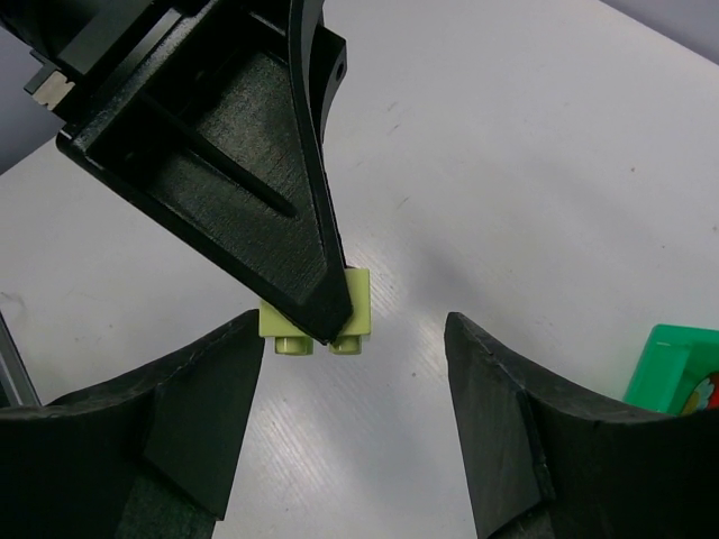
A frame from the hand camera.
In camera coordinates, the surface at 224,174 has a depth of 122 millimetres.
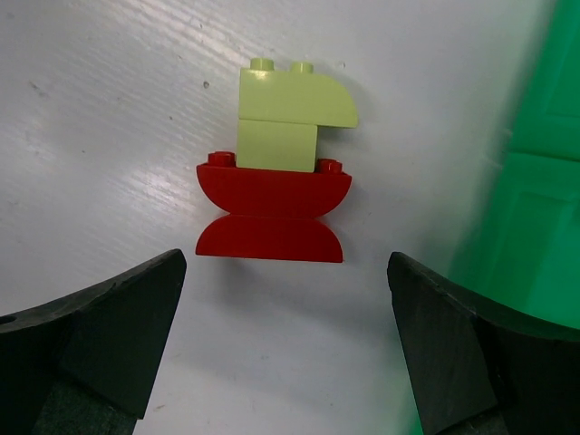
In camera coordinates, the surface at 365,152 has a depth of 172 millimetres.
